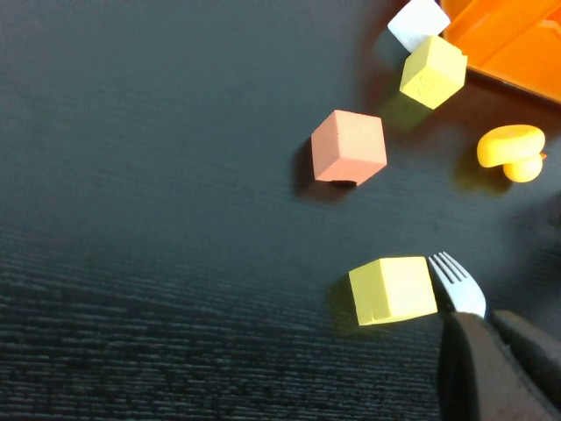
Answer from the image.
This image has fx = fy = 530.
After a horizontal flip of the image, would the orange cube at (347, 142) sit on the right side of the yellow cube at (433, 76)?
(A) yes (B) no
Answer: A
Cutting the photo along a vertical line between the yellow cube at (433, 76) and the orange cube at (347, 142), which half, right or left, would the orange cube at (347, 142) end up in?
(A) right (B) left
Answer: B
